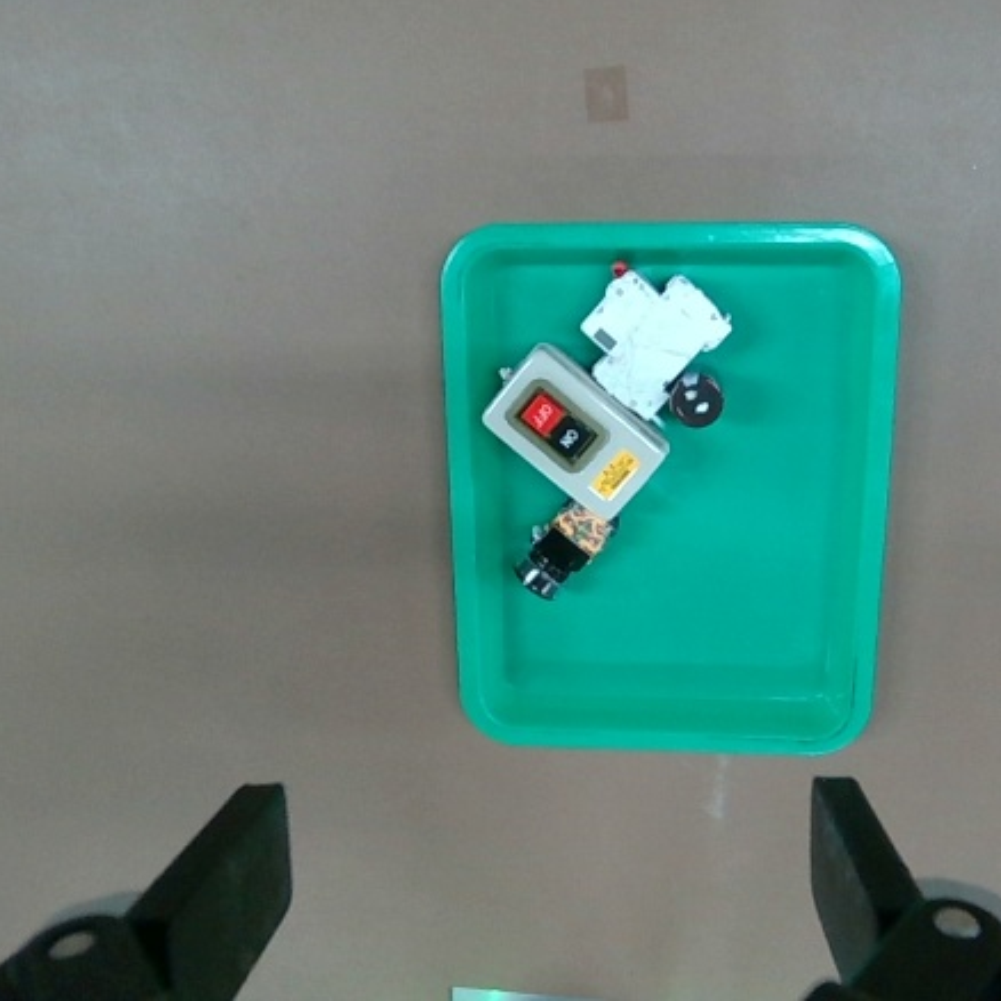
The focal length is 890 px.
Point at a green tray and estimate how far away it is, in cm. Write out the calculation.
Location: (718, 629)
Edge pixels: (670, 225), (670, 748)
Size in the image = 748 − 225 = 523 px
True size ≈ 33.1 cm
Depth = focal length × true size ÷ size in the image = 890 × 33.1 ÷ 523 = 56.3 cm
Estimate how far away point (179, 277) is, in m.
0.55
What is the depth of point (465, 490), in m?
0.54
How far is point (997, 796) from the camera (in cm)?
59.6
